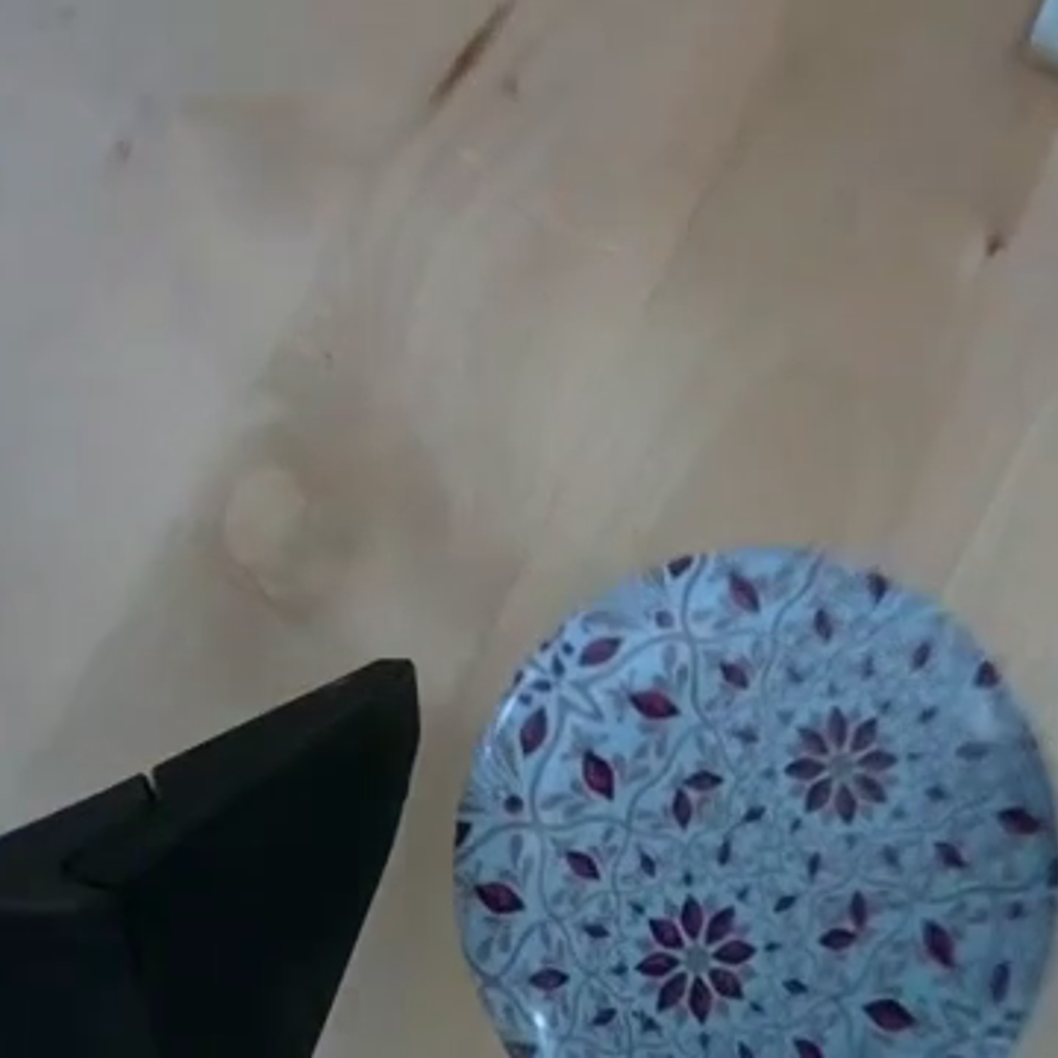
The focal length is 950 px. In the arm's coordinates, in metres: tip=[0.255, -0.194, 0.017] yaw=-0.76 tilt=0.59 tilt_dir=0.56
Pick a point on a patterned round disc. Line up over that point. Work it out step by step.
Patterned round disc: pixel (762, 809)
Spot straight below the gripper: (737, 704)
Error right in the picture ≈ -0.001 m
Error up in the picture ≈ -0.012 m
Picture right, in the arm's axes = (cos(yaw), sin(yaw)) = (cos(-0.76), sin(-0.76)) = (0.725, -0.689)
Picture up, in the arm's axes = (-sin(yaw), cos(yaw)) = (0.689, 0.725)
Move = error right × picture right + error up × picture up = -0.001 × (0.725, -0.689) + (-0.012) × (0.689, 0.725) = (-0.009, -0.008) m
Target = tip + move = (0.255, -0.194) + (-0.009, -0.008) = (0.246, -0.202) m
Distance to move = √((-0.009)² + (-0.008)²) = 0.012 m
Already lined up (within 0.02 m)? 0.012 < 0.02, so yes
